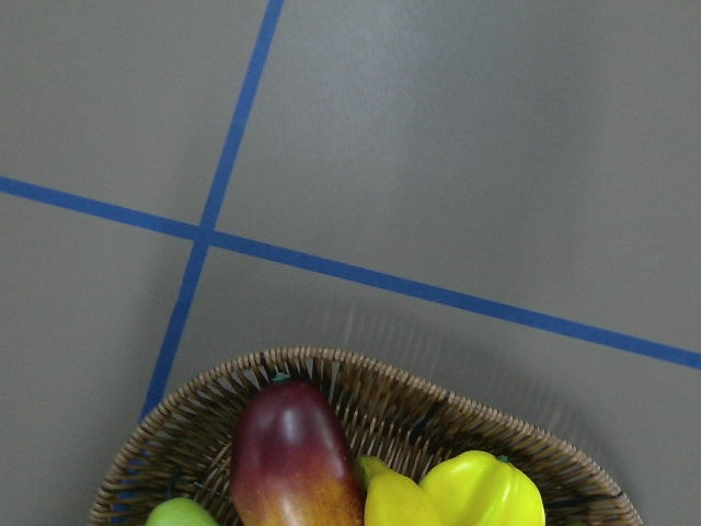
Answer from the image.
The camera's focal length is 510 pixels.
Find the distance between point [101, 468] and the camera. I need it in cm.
About 31.0 cm.
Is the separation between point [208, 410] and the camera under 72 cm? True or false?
True.
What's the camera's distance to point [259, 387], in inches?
About 11.5 in.
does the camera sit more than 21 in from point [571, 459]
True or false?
False.
